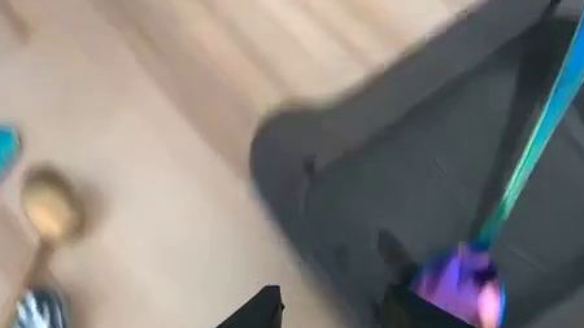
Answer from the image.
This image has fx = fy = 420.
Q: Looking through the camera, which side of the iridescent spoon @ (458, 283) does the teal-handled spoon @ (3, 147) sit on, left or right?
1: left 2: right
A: 1
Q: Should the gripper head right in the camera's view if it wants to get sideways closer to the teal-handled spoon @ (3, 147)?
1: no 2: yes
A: 1
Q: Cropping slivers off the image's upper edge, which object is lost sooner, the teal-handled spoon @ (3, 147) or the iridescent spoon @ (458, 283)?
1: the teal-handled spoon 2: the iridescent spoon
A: 1
